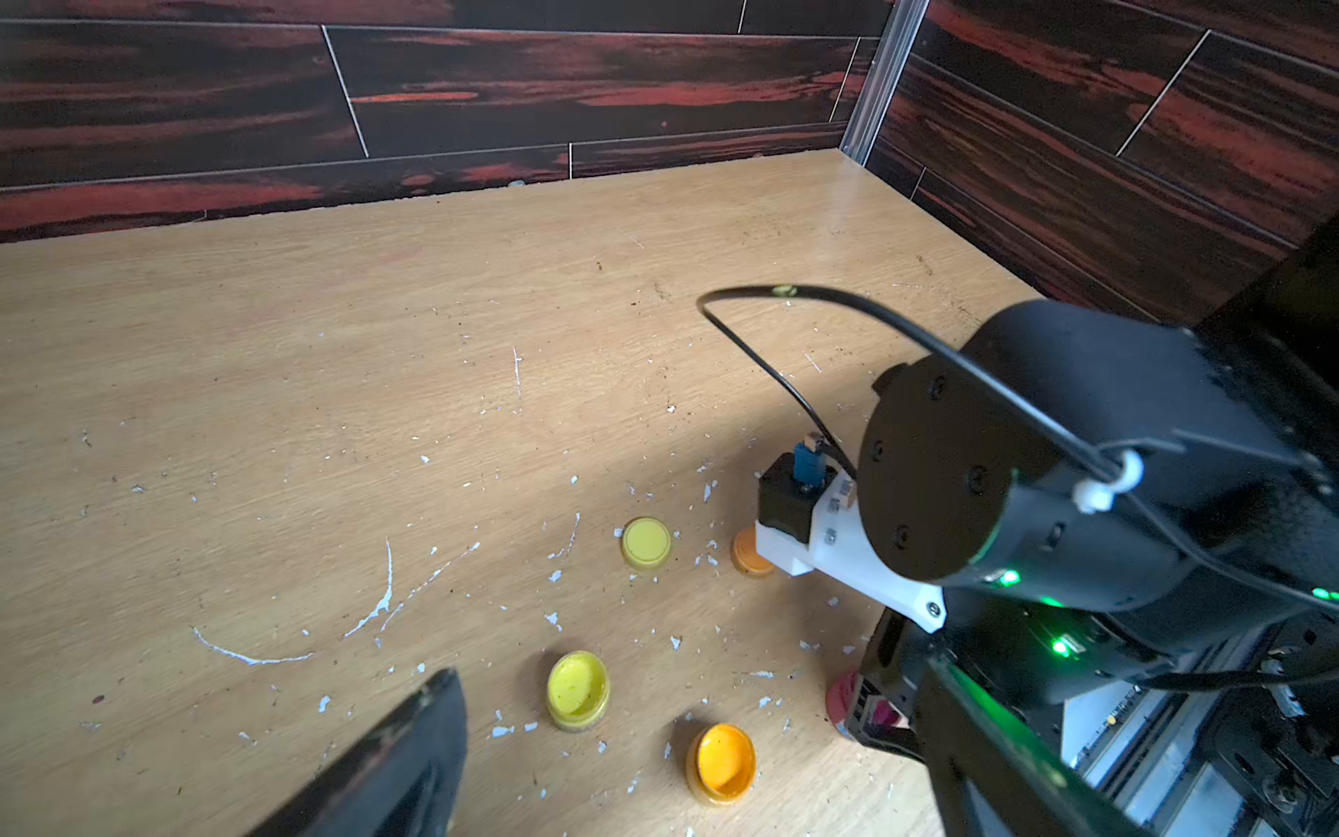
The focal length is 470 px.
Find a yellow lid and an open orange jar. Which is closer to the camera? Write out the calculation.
Yellow lid: at (646, 542), depth ≈ 31.5 cm
Open orange jar: at (720, 762), depth ≈ 23.7 cm
Depths: 23.7 < 31.5
Answer: open orange jar
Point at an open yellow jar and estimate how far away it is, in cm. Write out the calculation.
Pixel: (577, 688)
Endpoints: (547, 689), (610, 693)
Size in pixels = √((610 − 547)² + (693 − 689)²) = 63 px
Real size ≈ 3.3 cm
Depth = focal length × real size ÷ size in pixels = 470 × 3.3 ÷ 63 = 24.6 cm
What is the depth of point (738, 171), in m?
0.70
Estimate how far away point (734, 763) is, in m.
0.24
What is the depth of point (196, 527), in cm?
28.6
